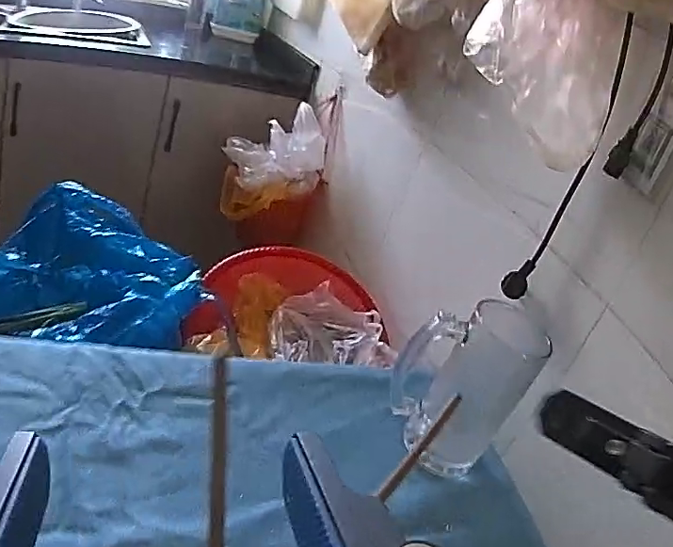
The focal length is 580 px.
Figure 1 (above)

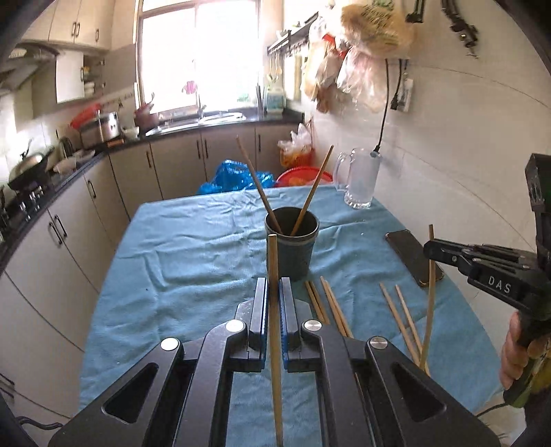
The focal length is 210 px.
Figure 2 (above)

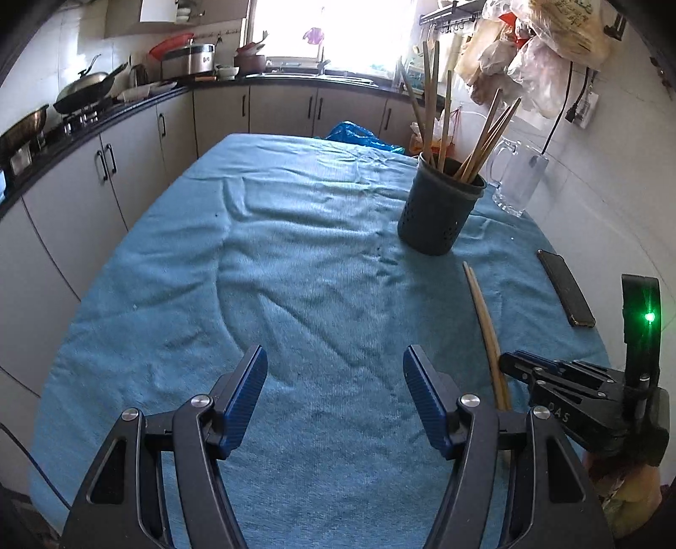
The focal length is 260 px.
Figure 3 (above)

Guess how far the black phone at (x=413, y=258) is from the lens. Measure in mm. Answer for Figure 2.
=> 381 millimeters.
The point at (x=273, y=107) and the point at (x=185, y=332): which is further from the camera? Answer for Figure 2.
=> The point at (x=273, y=107) is the farther one.
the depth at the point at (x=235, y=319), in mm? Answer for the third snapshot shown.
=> Roughly 198 millimeters.
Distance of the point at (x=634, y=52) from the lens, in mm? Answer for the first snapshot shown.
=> That's 575 millimeters.
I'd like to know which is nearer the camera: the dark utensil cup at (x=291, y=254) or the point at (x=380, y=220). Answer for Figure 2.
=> The dark utensil cup at (x=291, y=254), by the look of it.
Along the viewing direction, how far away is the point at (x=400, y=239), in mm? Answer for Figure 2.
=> Close to 430 millimeters.
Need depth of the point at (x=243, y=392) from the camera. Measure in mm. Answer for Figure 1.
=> 512 millimeters or so.
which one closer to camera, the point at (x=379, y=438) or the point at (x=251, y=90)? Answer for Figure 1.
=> Going with the point at (x=379, y=438).
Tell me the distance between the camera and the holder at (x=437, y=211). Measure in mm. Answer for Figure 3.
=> Looks like 252 millimeters.
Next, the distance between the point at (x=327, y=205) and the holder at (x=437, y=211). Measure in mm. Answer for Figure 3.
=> roughly 142 millimeters
